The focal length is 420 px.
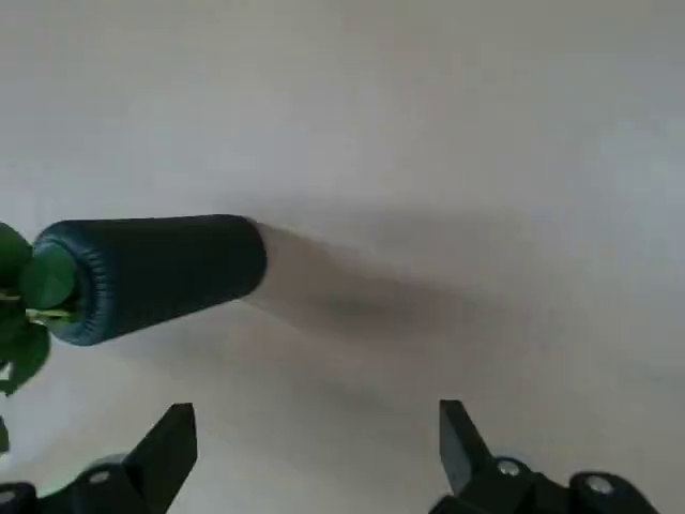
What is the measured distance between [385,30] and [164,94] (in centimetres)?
28.2

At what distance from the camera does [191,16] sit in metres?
0.469

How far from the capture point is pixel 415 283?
1.304 feet

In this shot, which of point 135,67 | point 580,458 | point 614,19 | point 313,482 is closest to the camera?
point 614,19

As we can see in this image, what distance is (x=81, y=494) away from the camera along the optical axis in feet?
0.301

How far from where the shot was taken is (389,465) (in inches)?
16.82

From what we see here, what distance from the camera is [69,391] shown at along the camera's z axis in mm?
658

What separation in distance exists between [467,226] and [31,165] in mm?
649

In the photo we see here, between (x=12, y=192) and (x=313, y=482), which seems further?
(x=12, y=192)

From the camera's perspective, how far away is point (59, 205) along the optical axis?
61.0 cm

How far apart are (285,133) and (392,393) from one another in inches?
11.51

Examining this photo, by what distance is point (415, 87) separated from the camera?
379mm

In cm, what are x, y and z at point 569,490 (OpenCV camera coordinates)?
(5.3, 5.4, 9.6)

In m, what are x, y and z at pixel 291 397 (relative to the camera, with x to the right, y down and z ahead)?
(-0.060, 0.159, 0.473)

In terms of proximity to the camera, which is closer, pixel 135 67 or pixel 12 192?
pixel 135 67

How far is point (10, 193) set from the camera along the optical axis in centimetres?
66.1

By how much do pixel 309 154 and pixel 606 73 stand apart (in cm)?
26.6

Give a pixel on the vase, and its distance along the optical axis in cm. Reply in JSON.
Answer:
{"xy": [160, 273], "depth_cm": 33.7}
